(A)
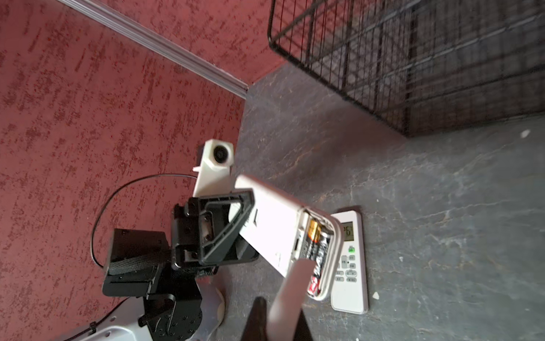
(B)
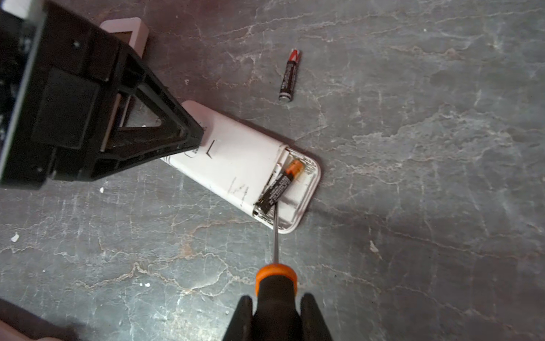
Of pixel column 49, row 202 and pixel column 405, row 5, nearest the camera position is pixel column 405, row 5.
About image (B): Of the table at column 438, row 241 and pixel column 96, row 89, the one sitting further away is the table at column 438, row 241.
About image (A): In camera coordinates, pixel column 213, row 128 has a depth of 82.5 cm.
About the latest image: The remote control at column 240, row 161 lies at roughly 18.2 cm from the camera.
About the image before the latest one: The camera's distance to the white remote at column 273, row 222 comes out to 20.0 cm.
